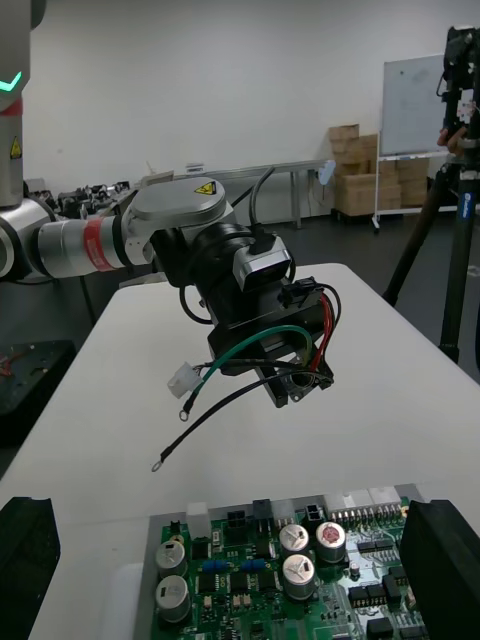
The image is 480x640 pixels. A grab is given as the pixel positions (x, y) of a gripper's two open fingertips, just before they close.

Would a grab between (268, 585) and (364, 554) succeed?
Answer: Yes

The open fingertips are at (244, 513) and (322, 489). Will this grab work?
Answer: No

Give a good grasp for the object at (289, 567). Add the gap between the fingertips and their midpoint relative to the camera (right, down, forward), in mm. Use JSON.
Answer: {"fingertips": [[307, 485], [334, 580]], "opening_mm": 68, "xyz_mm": [56, 135, 255]}

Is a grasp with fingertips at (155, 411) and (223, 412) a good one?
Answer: Yes

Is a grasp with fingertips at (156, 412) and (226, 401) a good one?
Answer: Yes

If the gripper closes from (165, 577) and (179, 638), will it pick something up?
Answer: No

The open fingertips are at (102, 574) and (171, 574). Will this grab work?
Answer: No

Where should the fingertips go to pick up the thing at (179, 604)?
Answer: [[138, 603], [214, 602]]

